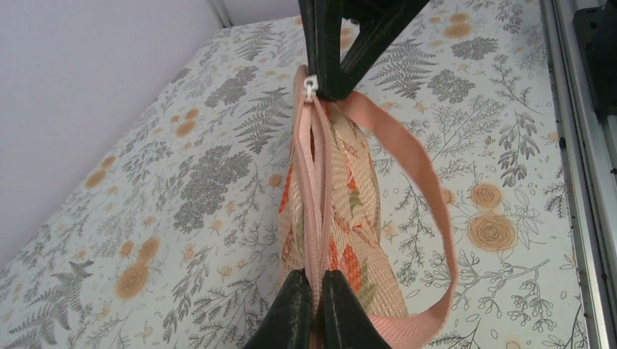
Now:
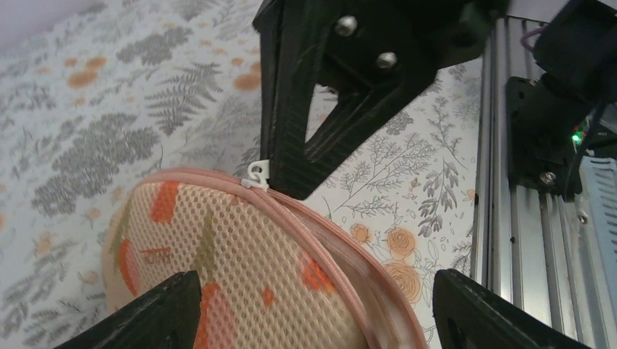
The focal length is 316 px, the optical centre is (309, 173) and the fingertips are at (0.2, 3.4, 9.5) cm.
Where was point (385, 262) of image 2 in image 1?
[474, 216]
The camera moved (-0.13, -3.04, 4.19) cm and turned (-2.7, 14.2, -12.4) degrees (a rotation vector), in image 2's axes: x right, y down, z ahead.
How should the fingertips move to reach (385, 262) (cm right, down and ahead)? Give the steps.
Match in image 1: (474, 216)
Lens distortion: small
Without the rotation = (474, 216) rotated by (2.7, -14.2, 12.4) degrees = (374, 221)
Shift in y = 221 - 262 = -41 px
Pixels from centre = 221 - 173 = 48 px
Depth = (focal length × move down - pixels from centre × move ahead) / shift = (316 × (-3.04) - 48 × 4.19) / (-41) = (-960.64 - 201.12) / (-41) = -1161.76 / (-41) = 28.3 cm
Right of the camera = (x - centre x) × depth / focal length = (385 - 309) × 28.3 / 316 = 6.8 cm
Down from the camera = (y - centre y) × depth / focal length = (262 - 173) × 28.3 / 316 = 8.0 cm
Offset = (right, down, depth) - fingertips = (6.8, 8.0, 28.3) - (0.2, 3.4, 9.5) = (6.6, 4.6, 18.8) cm
Between the fingers? no
